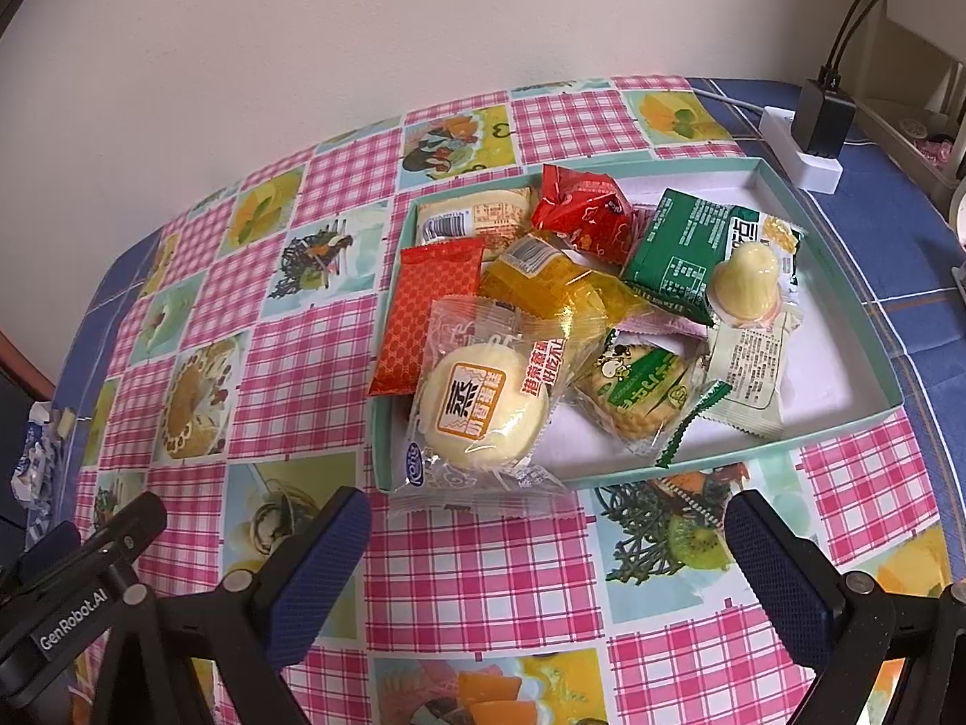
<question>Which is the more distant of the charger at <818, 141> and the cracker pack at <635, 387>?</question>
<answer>the charger</answer>
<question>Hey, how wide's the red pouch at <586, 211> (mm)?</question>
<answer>about 65 mm</answer>
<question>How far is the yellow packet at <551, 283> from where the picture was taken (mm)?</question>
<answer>about 208 mm</answer>
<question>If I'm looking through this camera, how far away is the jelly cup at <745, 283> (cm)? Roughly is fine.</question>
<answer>about 21 cm</answer>
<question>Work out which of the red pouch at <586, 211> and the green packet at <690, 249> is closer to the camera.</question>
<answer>the green packet</answer>
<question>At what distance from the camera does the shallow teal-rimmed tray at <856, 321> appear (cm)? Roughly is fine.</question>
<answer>about 22 cm</answer>
